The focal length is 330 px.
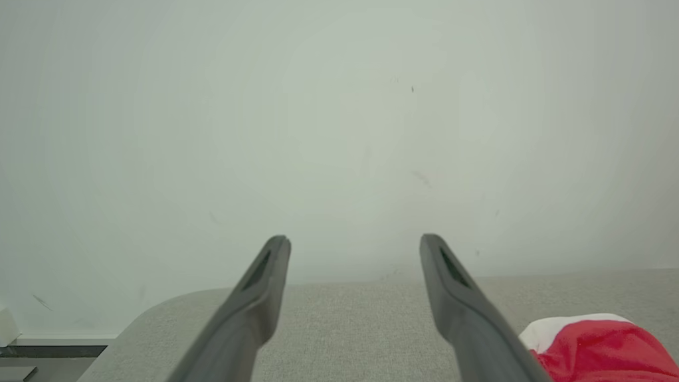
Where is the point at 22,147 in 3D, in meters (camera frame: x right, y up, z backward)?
(-0.616, 0.085, -0.626)

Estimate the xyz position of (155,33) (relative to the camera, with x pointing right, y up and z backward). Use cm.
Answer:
(-31.5, 26.9, -56.3)

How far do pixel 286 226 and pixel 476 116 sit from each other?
1.380 feet

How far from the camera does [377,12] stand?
54.8 cm

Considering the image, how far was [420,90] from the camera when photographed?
584 millimetres

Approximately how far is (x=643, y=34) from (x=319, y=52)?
571mm

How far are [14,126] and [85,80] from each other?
0.600ft

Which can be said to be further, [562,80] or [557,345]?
[562,80]

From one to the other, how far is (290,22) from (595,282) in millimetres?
593

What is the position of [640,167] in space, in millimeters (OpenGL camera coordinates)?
(597, 47, -623)

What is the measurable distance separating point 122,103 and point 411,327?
617 mm

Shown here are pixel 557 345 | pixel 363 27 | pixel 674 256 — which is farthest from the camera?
pixel 674 256

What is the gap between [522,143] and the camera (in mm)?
611

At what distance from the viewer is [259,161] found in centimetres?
63.0

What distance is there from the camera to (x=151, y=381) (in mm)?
304

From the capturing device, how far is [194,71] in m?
0.581

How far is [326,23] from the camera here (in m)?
0.555

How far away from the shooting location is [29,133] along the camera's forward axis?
618mm

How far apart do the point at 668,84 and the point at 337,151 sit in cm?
62.7

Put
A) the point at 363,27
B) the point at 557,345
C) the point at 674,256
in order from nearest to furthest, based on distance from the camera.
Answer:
the point at 557,345, the point at 363,27, the point at 674,256

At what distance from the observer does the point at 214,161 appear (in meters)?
0.630

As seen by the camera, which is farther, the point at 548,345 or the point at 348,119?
the point at 348,119
